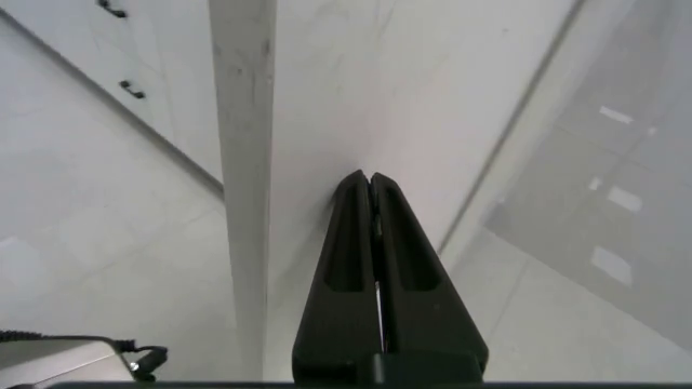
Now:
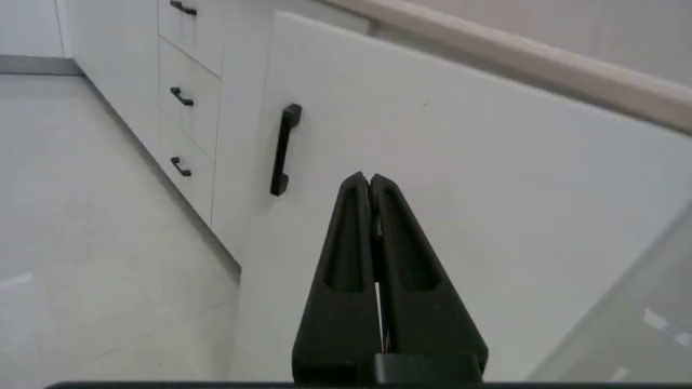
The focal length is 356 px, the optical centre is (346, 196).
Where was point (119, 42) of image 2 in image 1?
out of view
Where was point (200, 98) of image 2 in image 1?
[132, 8]
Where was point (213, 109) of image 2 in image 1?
[149, 18]
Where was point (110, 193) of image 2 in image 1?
[66, 130]
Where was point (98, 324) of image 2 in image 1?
[89, 246]
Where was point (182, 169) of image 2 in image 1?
[134, 92]
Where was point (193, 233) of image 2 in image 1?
[161, 157]
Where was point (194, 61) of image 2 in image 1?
out of view
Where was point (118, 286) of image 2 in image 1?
[98, 213]
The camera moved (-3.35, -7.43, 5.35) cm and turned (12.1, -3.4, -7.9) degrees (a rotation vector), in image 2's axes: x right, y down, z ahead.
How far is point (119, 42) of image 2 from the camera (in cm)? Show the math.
Same point in image 1: out of view, so can't triangulate
Depth ≈ 129.7 cm
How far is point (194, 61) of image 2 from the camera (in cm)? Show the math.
Same point in image 1: out of view, so can't triangulate
Depth ≈ 86.1 cm
